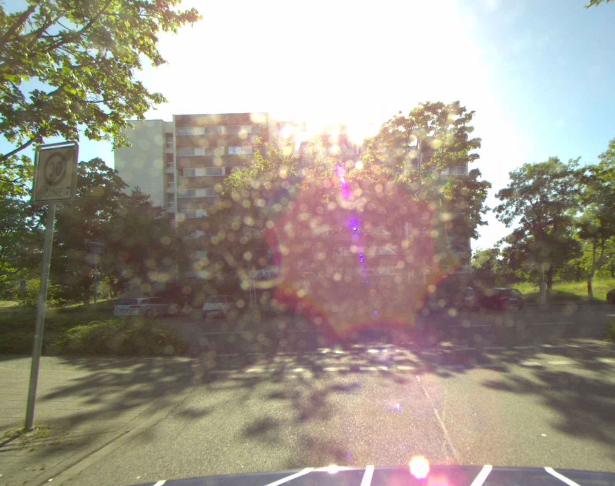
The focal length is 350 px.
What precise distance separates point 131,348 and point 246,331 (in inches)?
235

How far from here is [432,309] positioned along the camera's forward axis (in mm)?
19663

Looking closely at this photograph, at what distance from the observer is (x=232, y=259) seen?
35049 mm

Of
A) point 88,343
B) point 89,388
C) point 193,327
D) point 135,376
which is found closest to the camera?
point 89,388

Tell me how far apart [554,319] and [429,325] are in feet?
19.4

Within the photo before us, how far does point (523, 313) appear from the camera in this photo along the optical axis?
59.3ft

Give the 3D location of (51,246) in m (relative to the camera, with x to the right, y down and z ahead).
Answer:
(-20.74, 0.69, 33.73)

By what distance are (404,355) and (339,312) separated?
1539 cm

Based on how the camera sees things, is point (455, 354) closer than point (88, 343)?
Yes

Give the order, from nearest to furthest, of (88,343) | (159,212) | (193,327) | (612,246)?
(88,343)
(193,327)
(612,246)
(159,212)

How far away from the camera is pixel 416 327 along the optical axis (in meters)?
12.9

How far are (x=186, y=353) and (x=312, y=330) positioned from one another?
18.0ft

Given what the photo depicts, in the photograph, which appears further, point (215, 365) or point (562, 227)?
point (562, 227)

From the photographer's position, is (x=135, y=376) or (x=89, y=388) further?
(x=135, y=376)

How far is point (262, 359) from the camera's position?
8350mm

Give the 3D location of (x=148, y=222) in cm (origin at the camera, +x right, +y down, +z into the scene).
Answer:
(-1223, -137, 3116)

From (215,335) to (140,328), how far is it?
12.8 ft

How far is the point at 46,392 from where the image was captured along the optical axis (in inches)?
239

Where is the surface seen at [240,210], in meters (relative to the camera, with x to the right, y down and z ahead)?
(-3.27, -1.60, 19.71)

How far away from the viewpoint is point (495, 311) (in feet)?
66.0

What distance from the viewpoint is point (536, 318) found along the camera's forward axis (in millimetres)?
14710

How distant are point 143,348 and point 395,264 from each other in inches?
1689

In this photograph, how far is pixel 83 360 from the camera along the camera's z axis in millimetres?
8887
